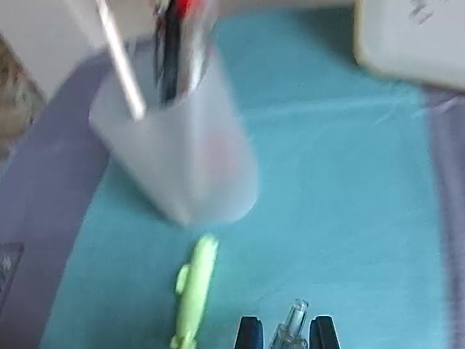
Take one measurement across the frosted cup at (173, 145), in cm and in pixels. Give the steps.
Actual size ≈ 7.0 cm
Edge pixels: (121, 164), (241, 121)
Apparent size = √((241 − 121)² + (164 − 121)²) = 127 px
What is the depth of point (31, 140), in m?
0.371
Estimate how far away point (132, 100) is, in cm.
20.3
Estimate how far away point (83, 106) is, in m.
0.376
